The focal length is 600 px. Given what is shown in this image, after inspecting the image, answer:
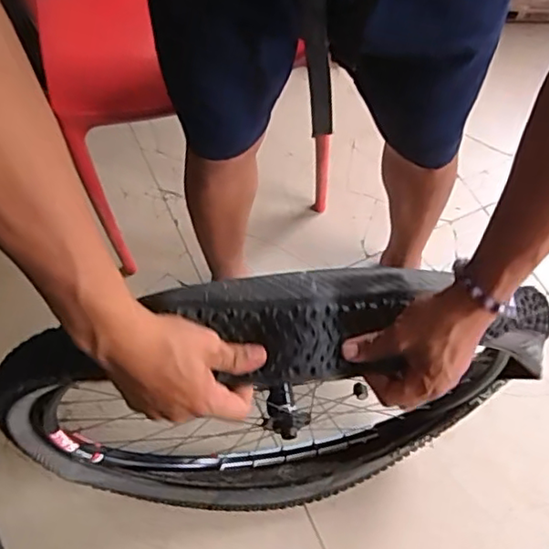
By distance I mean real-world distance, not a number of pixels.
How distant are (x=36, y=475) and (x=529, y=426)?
0.849 metres

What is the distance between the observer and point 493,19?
0.618 metres

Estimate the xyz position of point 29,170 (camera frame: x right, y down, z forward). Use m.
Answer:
(-0.159, -0.067, 0.391)

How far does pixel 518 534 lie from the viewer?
97.5 cm

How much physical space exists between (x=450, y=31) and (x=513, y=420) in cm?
69.5

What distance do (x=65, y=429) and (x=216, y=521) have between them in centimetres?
37.4

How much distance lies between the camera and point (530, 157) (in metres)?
0.441

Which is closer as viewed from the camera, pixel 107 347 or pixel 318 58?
pixel 107 347

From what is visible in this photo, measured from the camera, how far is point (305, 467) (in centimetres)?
101.3

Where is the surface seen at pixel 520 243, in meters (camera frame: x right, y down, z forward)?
(0.184, -0.023, 0.451)

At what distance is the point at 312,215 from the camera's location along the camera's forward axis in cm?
127.2

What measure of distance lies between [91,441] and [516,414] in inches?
27.62

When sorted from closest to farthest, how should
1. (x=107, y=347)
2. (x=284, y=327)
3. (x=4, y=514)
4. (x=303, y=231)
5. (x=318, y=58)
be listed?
1. (x=107, y=347)
2. (x=284, y=327)
3. (x=318, y=58)
4. (x=4, y=514)
5. (x=303, y=231)

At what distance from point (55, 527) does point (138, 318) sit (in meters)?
0.697

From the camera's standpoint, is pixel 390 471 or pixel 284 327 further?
pixel 390 471

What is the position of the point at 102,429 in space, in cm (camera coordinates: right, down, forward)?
(-23.3, 21.0, 82.0)

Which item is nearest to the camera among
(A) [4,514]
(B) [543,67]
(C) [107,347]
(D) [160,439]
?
(C) [107,347]

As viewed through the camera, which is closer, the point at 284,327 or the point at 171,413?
the point at 171,413

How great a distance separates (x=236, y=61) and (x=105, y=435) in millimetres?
524

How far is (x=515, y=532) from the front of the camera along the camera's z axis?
38.49 inches

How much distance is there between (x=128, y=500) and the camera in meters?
1.006

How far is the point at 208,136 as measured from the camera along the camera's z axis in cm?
73.8

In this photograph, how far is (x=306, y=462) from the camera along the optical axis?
1021 millimetres
